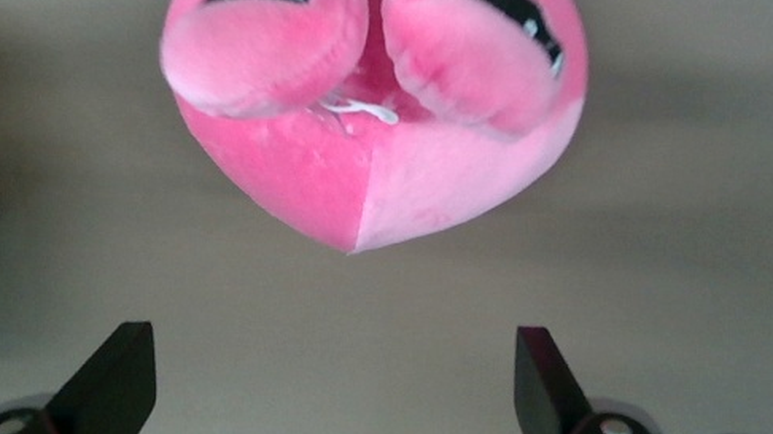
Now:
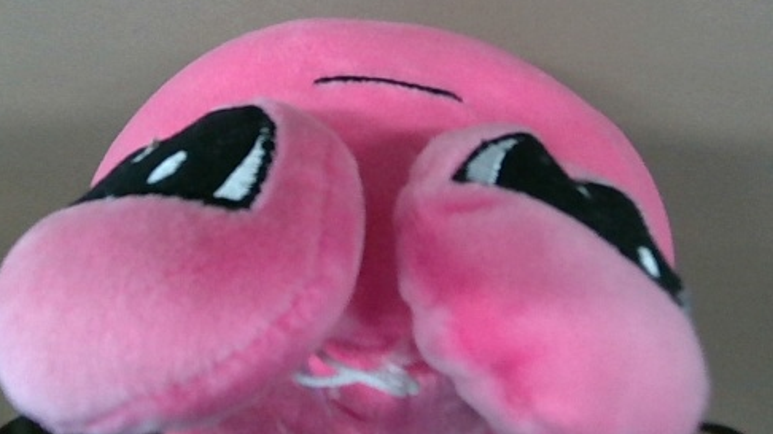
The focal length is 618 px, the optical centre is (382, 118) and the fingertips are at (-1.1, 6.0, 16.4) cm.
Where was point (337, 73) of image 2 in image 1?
out of view
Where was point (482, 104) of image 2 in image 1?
out of view
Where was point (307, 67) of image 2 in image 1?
out of view
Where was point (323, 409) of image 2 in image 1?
[342, 139]
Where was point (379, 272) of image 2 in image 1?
[377, 50]
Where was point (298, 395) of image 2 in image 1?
[326, 131]
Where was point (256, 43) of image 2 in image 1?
out of view
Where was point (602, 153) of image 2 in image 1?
out of view
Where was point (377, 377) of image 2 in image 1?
[376, 109]
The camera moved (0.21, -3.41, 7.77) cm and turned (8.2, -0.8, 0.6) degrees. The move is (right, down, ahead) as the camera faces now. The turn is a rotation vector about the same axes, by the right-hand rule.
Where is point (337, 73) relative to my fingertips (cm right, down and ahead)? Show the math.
In image 1: out of view, so can't triangulate
Depth ≈ 17.2 cm
Right of the camera = (x − centre x) × depth ÷ focal length = (337 − 382) × 17.2 ÷ 618 = -1.3 cm
Down from the camera = (y − centre y) × depth ÷ focal length = (73 − 118) × 17.2 ÷ 618 = -1.3 cm
From the fingertips = (right, down, depth) − fingertips = (-1.3, -1.3, 17.2) − (-1.1, 6.0, 16.4) = (-0.2, -7.3, 0.8) cm
If I closed now, would that point be between the fingertips? no
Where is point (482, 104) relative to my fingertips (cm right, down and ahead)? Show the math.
In image 1: out of view, so can't triangulate
Depth ≈ 17.3 cm
Right of the camera = (x − centre x) × depth ÷ focal length = (482 − 382) × 17.3 ÷ 618 = 2.8 cm
Down from the camera = (y − centre y) × depth ÷ focal length = (104 − 118) × 17.3 ÷ 618 = -0.4 cm
From the fingertips = (right, down, depth) − fingertips = (2.8, -0.4, 17.3) − (-1.1, 6.0, 16.4) = (3.9, -6.4, 0.9) cm
If I closed now, would that point be between the fingertips? no
